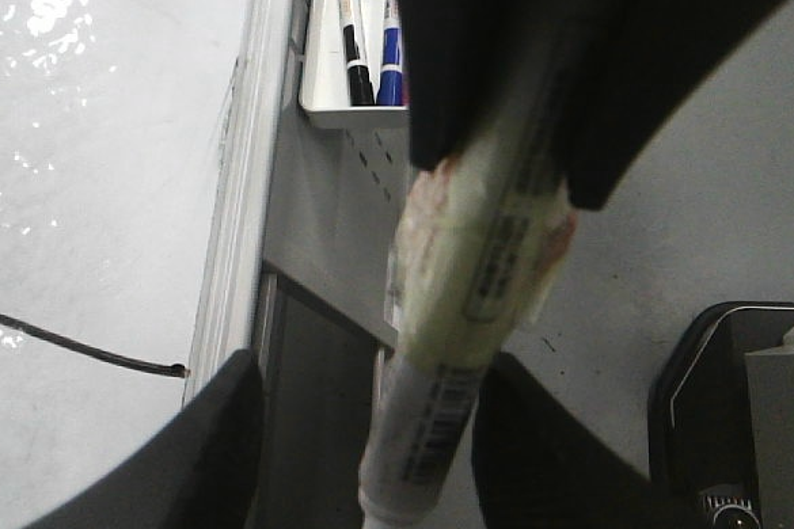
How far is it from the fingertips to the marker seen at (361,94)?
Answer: 33.4 cm
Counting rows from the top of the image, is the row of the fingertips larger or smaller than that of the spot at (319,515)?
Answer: smaller
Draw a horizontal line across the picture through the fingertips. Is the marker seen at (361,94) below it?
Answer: no
